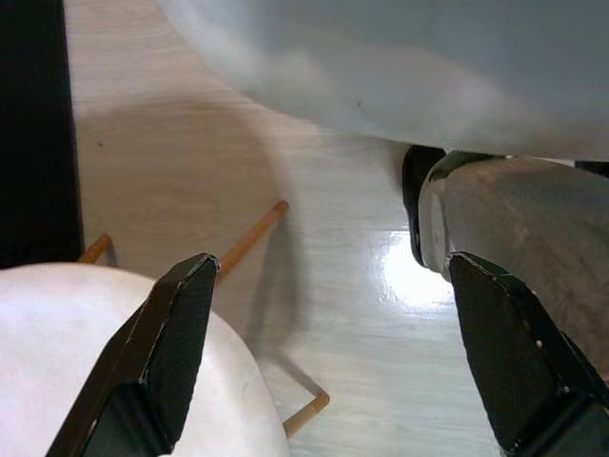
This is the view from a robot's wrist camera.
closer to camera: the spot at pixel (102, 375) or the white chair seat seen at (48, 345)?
The spot at pixel (102, 375).

